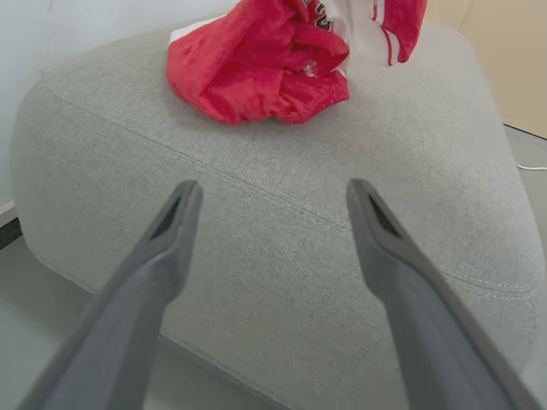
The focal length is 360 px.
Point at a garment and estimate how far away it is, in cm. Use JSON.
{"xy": [253, 65], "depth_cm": 31.8}
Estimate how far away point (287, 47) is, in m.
0.321
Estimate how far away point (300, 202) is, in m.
0.291
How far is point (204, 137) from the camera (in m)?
0.317
